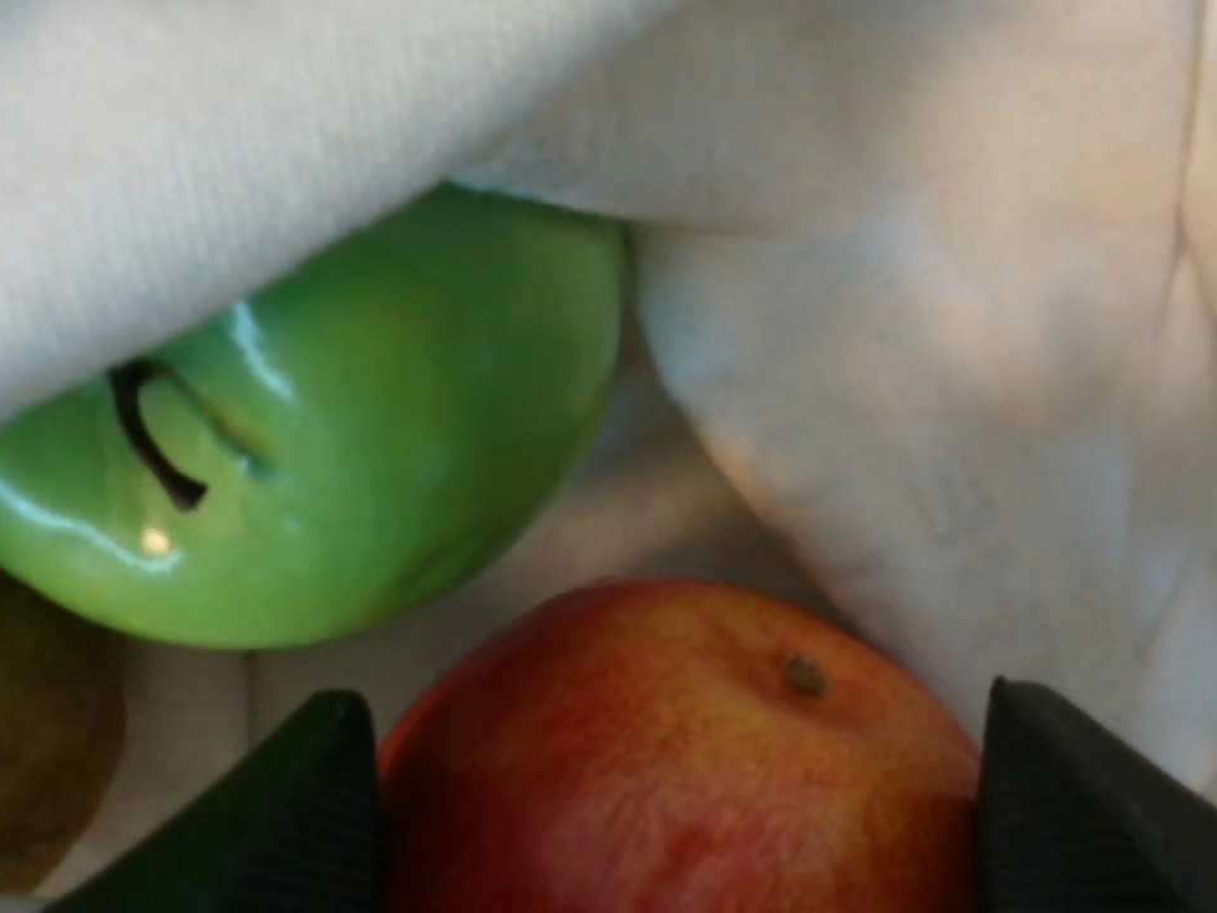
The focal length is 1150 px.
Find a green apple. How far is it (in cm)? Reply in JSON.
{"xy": [335, 444], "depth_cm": 9.6}
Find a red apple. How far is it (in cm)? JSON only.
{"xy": [677, 748], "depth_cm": 11.0}
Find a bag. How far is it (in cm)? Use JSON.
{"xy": [1007, 317], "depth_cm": 14.0}
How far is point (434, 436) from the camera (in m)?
0.099
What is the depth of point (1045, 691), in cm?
11.3
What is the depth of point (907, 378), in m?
0.143
